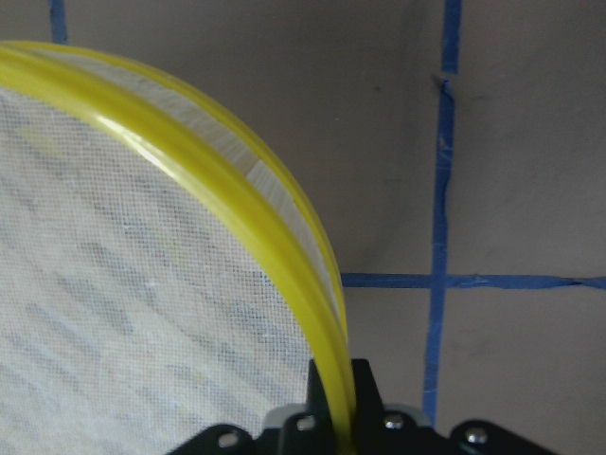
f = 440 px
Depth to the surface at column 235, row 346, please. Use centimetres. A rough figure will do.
About 17 centimetres from the camera.
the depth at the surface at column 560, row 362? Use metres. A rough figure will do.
The camera is 0.30 metres from the surface at column 560, row 362.
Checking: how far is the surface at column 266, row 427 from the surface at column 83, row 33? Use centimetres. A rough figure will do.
My estimate is 26 centimetres.
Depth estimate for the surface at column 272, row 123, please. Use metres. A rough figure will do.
The depth is 0.28 metres.
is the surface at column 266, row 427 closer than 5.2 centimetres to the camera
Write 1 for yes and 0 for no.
0
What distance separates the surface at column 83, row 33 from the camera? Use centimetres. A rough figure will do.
The surface at column 83, row 33 sits about 27 centimetres away.
